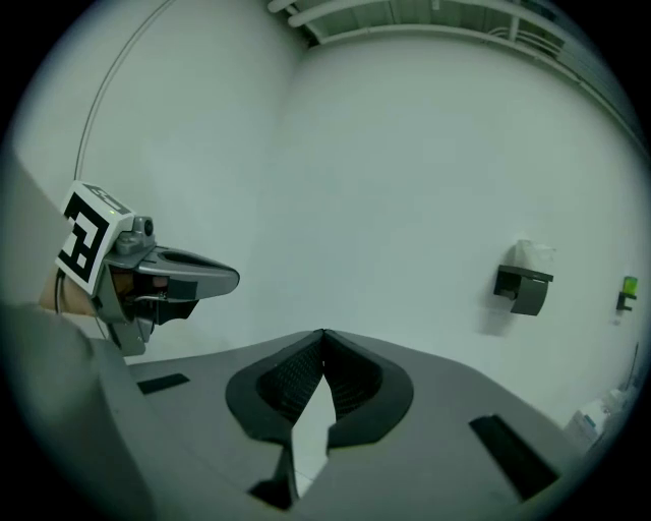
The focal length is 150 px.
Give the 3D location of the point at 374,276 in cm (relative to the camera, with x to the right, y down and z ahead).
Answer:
(16.8, 6.7, 51.2)

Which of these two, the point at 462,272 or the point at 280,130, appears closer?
the point at 462,272

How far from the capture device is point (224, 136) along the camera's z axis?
48.0 cm

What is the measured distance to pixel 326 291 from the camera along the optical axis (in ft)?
1.93

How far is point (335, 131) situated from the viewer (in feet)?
1.83

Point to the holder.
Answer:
(524,288)

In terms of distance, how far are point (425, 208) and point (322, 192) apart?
381 millimetres

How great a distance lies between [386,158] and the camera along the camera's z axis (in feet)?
1.58

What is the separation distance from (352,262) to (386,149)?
44.1 centimetres

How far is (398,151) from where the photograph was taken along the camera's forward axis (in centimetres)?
46.1

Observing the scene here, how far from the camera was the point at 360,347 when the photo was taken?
0.269 ft

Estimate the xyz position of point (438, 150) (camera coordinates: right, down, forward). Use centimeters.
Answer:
(39.6, -37.4, 40.1)

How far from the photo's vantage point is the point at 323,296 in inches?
23.26

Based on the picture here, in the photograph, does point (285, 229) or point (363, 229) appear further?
point (285, 229)

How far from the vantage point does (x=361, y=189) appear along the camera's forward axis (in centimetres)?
52.4

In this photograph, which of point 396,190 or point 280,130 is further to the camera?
point 280,130

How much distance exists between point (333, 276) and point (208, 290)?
1.555 feet

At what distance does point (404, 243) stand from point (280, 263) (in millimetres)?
512
